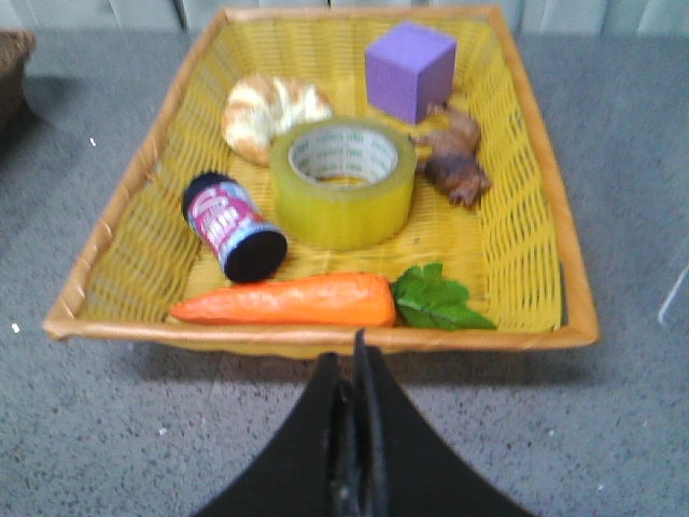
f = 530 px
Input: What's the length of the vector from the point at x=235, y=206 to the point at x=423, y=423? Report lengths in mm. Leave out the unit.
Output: 296
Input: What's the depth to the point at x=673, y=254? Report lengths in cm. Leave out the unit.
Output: 38.8
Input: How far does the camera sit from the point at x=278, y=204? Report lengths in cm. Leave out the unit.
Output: 39.2
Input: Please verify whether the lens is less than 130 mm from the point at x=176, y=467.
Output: No
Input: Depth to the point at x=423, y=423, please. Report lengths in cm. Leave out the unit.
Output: 8.3
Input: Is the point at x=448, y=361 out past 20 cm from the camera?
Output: Yes
